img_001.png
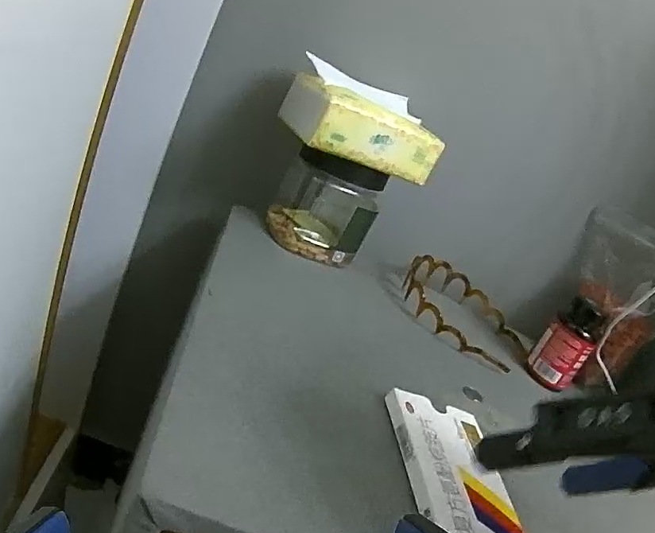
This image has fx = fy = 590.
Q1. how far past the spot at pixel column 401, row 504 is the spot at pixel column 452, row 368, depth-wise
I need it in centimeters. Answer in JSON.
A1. {"estimate_cm": 18}

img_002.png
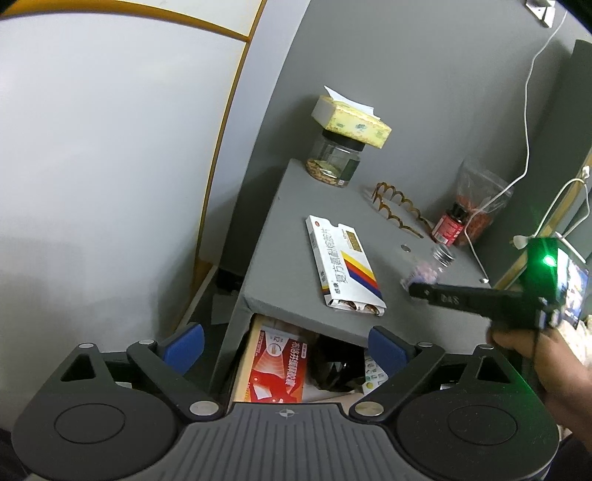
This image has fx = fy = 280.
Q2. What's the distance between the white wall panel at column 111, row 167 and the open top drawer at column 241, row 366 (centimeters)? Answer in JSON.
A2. {"estimate_cm": 24}

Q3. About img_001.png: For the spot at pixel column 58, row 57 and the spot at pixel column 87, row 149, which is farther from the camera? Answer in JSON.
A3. {"estimate": "spot at pixel column 87, row 149"}

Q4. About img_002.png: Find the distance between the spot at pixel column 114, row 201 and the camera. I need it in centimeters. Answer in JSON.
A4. {"estimate_cm": 21}

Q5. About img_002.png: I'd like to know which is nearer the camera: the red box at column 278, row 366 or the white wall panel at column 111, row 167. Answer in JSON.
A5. {"estimate": "white wall panel"}

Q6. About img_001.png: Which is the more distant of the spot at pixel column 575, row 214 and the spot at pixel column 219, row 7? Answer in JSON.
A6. {"estimate": "spot at pixel column 575, row 214"}

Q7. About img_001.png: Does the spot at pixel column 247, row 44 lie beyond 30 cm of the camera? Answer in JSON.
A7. {"estimate": true}

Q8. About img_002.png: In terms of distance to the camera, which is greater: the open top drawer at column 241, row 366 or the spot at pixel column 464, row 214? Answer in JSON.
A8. {"estimate": "spot at pixel column 464, row 214"}

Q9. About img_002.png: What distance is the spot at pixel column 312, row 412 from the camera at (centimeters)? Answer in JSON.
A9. {"estimate_cm": 6}

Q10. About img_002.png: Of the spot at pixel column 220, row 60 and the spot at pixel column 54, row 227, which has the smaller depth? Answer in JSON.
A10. {"estimate": "spot at pixel column 54, row 227"}

